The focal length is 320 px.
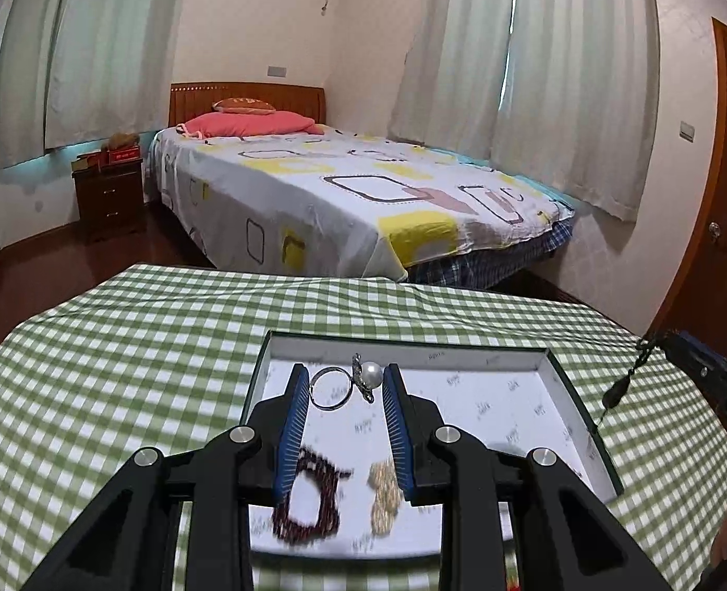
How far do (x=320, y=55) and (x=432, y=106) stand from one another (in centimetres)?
135.2

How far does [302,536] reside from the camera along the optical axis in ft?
0.566

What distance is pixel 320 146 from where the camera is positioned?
1.400m

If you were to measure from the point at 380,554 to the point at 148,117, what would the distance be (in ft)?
7.826

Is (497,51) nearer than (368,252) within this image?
No

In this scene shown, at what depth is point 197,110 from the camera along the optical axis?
1.783 meters

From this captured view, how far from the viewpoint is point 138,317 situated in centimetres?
33.2

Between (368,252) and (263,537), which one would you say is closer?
(263,537)

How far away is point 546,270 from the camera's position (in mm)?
1639

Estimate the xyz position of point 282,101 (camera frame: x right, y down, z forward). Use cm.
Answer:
(-64.4, -160.1, 224.3)

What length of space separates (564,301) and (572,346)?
143.9 cm

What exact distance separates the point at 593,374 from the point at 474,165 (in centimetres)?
161.3

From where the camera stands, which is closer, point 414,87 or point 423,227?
point 423,227

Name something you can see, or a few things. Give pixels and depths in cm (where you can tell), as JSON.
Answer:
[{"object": "dark red bead bracelet", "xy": [306, 501]}, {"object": "shallow white-lined box", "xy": [576, 402], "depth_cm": 28.1}, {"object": "pearl", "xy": [340, 384], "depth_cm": 30.9}]

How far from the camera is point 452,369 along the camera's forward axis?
0.346 metres

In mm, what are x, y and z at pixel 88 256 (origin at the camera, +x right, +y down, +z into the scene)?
(-1554, -221, 1317)

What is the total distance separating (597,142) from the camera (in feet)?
3.776

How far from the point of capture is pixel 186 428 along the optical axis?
232 mm
